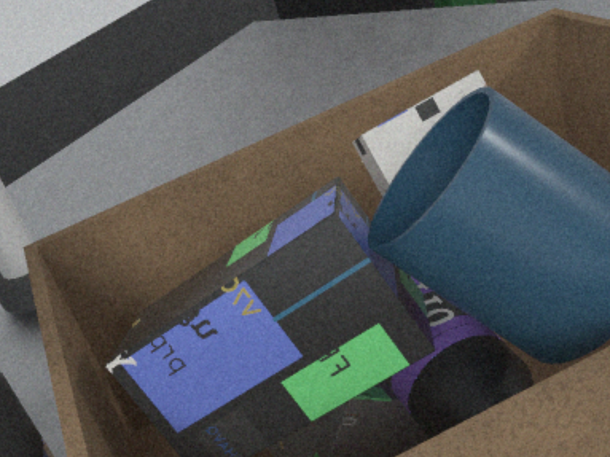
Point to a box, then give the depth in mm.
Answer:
[273, 335], 349 mm

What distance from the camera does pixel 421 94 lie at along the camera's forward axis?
0.551m

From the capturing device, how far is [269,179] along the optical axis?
52.9 centimetres

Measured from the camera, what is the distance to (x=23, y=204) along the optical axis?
100.1cm

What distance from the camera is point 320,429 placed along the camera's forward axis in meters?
0.420

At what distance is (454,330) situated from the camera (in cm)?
38.9

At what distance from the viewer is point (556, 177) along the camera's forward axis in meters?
0.315

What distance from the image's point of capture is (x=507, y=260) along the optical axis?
0.313 m

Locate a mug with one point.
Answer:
[521, 230]
